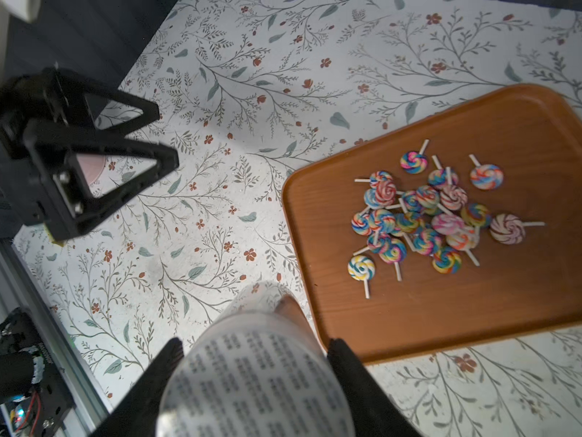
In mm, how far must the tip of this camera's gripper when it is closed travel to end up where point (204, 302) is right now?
260

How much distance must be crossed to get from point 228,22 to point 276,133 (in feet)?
0.855

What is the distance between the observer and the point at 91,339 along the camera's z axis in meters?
0.345

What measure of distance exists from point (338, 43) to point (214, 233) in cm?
32.6

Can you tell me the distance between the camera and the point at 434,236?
0.916 feet

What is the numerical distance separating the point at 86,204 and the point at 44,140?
0.128ft

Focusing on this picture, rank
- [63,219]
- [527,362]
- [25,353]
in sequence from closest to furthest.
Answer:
[63,219], [527,362], [25,353]

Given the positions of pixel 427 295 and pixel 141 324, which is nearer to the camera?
pixel 427 295

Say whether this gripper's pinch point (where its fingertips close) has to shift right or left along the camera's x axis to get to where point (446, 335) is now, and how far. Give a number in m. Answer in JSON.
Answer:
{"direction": "right", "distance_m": 0.162}

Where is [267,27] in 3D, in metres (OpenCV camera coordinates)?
(-0.043, -0.312, 0.422)

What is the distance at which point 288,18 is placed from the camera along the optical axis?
0.416m

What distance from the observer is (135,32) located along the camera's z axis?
50.5 centimetres

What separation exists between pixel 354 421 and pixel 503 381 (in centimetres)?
27.2

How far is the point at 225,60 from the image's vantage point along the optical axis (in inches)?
16.75

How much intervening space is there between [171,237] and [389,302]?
0.307m

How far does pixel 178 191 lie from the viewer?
379 mm

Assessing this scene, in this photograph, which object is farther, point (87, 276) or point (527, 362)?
point (87, 276)

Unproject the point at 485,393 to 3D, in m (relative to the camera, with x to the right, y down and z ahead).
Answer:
(0.174, 0.148, 0.251)

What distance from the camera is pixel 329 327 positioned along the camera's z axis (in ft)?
0.935

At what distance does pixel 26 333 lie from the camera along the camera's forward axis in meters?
0.360

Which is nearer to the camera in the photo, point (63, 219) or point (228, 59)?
point (63, 219)

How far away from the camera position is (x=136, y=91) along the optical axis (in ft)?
1.507

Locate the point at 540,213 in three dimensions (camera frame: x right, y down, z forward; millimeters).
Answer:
(240, -4, 274)

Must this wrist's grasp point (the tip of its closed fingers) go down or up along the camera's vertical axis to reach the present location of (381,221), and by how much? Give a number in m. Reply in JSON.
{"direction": "up", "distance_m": 0.047}

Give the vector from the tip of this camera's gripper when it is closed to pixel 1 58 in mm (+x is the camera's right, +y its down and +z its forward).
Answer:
(-151, -133, 21)

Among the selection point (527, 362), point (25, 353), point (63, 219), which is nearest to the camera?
point (63, 219)

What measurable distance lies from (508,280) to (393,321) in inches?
4.36
